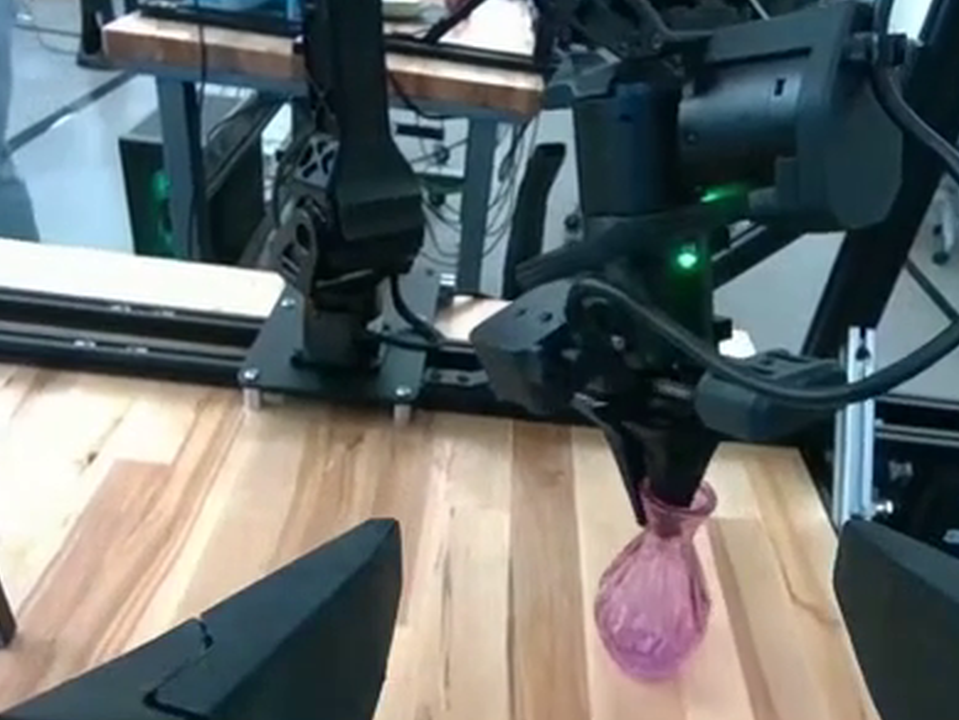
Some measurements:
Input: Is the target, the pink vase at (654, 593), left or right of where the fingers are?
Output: right
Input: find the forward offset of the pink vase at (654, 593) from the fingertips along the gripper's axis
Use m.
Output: 0.252
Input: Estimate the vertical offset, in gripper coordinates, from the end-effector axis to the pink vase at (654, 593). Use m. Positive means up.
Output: -0.164
